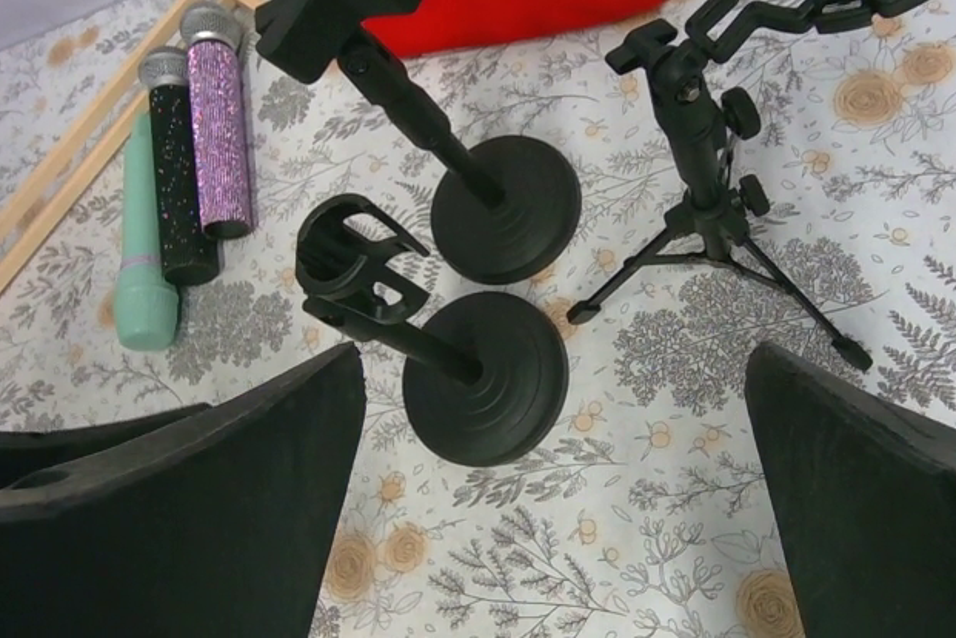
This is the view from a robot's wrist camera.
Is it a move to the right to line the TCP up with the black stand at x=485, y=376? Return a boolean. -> false
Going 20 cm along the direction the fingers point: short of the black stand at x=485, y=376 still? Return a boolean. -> false
